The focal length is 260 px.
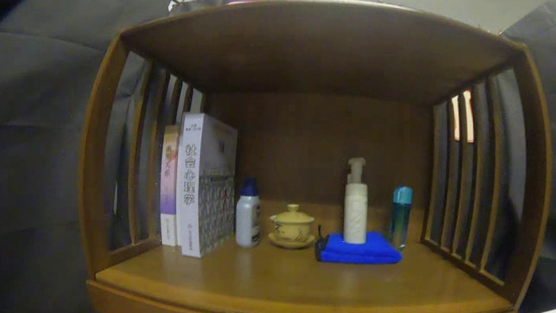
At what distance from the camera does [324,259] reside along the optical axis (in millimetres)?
364

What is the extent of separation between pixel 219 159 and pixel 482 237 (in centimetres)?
45.0

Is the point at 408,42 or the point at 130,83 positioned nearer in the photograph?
the point at 408,42

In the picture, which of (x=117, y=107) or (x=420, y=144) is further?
(x=117, y=107)

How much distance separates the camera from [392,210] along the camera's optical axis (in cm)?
44.0

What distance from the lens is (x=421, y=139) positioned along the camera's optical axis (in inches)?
20.78

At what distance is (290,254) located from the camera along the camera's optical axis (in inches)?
15.68

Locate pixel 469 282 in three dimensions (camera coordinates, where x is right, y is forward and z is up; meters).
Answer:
(0.270, 0.252, -0.186)

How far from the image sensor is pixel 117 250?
11.98 inches

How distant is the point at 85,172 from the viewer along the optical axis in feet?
0.836

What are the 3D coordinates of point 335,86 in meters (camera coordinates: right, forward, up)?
(0.111, 0.510, 0.168)

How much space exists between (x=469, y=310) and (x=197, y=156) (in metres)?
0.427

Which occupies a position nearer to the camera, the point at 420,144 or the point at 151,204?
the point at 151,204

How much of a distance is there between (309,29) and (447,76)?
245mm

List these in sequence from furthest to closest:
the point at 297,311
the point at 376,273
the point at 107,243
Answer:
the point at 376,273
the point at 107,243
the point at 297,311

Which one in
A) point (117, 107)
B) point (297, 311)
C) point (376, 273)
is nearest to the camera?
point (297, 311)

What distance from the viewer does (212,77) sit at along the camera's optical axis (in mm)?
487

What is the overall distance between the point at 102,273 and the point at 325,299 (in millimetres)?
289

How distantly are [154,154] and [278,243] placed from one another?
28.1 centimetres

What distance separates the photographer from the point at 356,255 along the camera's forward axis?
1.195 ft

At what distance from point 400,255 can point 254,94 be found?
0.483 metres

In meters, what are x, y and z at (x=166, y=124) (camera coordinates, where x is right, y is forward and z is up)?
(-0.199, 0.439, 0.075)

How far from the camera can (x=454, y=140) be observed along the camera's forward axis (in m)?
0.410
